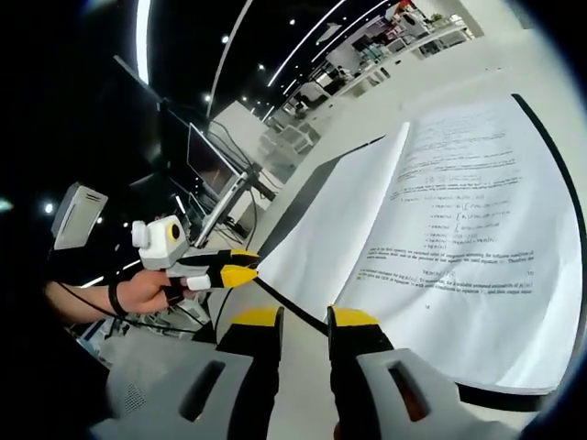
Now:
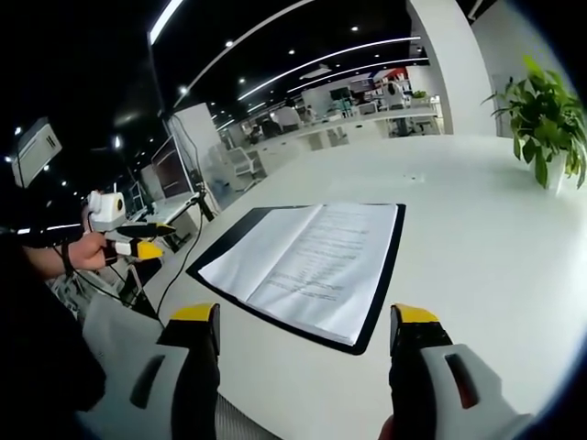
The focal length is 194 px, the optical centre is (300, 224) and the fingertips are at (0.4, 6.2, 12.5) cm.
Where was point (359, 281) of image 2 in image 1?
[555, 227]
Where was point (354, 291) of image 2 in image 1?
[558, 255]
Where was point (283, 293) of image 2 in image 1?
[406, 296]
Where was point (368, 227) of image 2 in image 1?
[500, 127]
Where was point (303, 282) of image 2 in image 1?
[441, 260]
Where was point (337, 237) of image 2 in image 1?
[462, 154]
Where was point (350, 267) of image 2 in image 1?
[522, 200]
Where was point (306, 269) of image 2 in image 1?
[438, 228]
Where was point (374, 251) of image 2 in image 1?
[537, 159]
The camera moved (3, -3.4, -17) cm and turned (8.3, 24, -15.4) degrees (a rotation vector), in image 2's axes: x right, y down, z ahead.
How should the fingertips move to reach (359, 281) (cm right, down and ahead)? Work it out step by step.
Match in image 1: (555, 227)
Lens distortion: too large to triangulate
Depth by eye ≈ 25.0 cm
Right of the camera ≈ 8.0 cm
Down from the camera ≈ 7.8 cm
Offset = (right, down, depth) - fingertips = (8.0, 7.8, 25.0) - (0.4, 6.2, 12.5) = (7.6, 1.6, 12.5) cm
Between the fingers? no
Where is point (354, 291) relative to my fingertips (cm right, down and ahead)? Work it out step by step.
Match in image 1: (558, 255)
Lens distortion: too large to triangulate
Depth by eye ≈ 23.7 cm
Right of the camera ≈ 7.0 cm
Down from the camera ≈ 8.8 cm
Offset = (right, down, depth) - fingertips = (7.0, 8.8, 23.7) - (0.4, 6.2, 12.5) = (6.6, 2.6, 11.2) cm
Between the fingers? no
